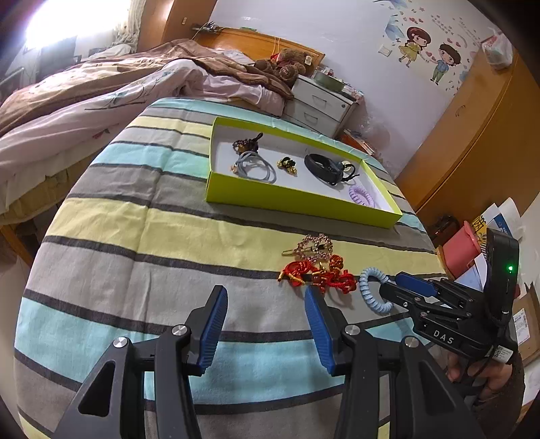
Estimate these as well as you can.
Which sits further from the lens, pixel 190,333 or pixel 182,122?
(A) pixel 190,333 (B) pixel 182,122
B
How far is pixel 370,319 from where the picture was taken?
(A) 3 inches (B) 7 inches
B
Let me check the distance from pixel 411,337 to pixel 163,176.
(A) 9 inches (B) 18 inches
A
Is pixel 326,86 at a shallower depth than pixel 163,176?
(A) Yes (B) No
B
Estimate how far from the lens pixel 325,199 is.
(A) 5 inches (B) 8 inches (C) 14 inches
B
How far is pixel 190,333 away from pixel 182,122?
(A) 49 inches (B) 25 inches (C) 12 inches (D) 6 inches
C
